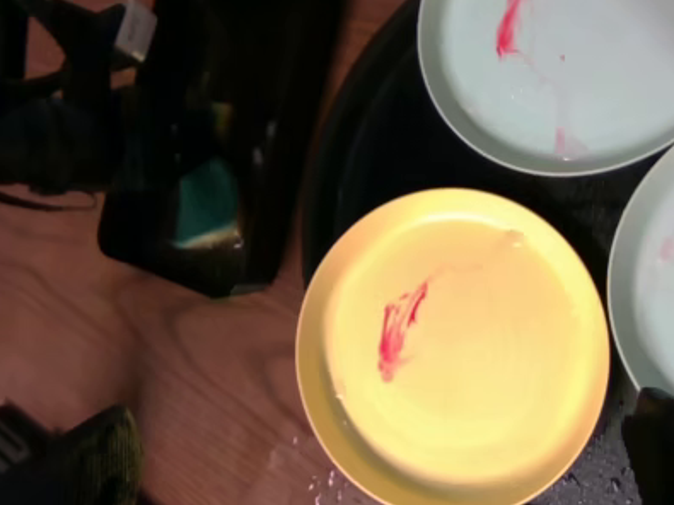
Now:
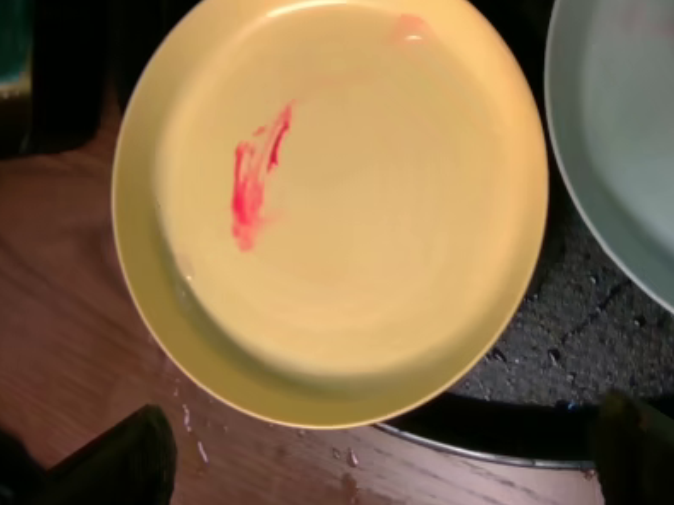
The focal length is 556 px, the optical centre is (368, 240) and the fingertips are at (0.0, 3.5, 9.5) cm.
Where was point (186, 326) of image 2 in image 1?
[338, 432]
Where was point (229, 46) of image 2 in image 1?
[388, 238]
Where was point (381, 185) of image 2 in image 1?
[489, 344]
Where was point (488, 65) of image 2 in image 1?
[567, 269]
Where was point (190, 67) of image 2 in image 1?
[360, 249]
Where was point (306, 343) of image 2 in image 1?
[426, 455]
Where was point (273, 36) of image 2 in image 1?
[420, 234]
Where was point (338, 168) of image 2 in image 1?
[459, 328]
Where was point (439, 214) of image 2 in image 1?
[530, 368]
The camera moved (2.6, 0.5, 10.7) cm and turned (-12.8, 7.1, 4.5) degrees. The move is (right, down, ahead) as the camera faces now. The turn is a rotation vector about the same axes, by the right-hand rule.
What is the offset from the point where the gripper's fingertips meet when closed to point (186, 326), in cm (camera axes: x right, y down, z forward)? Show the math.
Same point in image 1: (338, 432)
Lens distortion: small
With the camera's turn undone = (338, 432) rotated by (12.8, -7.1, -4.5) degrees = (281, 307)
Parallax in x = 281 - 186 = 95 px
Pixels from centre = 281 - 368 = -87 px
Depth = (focal length * move right - pixels from centre * move ahead) / parallax = (556 * 2.6 - (-87) * 10.7) / 95 = (1445.6 - (-930.9)) / 95 = 2376.5 / 95 = 25.0 cm
Right of the camera = (x - centre x) * depth / focal length = (186 - 368) * 25.0 / 556 = -8.2 cm
Down from the camera = (y - centre y) * depth / focal length = (326 - 240) * 25.0 / 556 = 3.9 cm
From the fingertips = (right, down, depth) - fingertips = (-8.2, 3.9, 25.0) - (0.0, 3.5, 9.5) = (-8.2, 0.4, 15.5) cm
Between the fingers? no
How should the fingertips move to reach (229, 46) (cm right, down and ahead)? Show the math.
Same point in image 1: (388, 238)
Lens distortion: small
With the camera's turn undone = (388, 238) rotated by (12.8, -7.1, -4.5) degrees = (313, 112)
Parallax in x = 313 - 229 = 84 px
Pixels from centre = 313 - 368 = -55 px
Depth = (focal length * move right - pixels from centre * move ahead) / parallax = (556 * 2.6 - (-55) * 10.7) / 84 = (1445.6 - (-588.5)) / 84 = 2034.1 / 84 = 24.2 cm
Right of the camera = (x - centre x) * depth / focal length = (229 - 368) * 24.2 / 556 = -6.0 cm
Down from the camera = (y - centre y) * depth / focal length = (46 - 240) * 24.2 / 556 = -8.4 cm
From the fingertips = (right, down, depth) - fingertips = (-6.0, -8.4, 24.2) - (0.0, 3.5, 9.5) = (-6.0, -11.9, 14.7) cm
Between the fingers? no
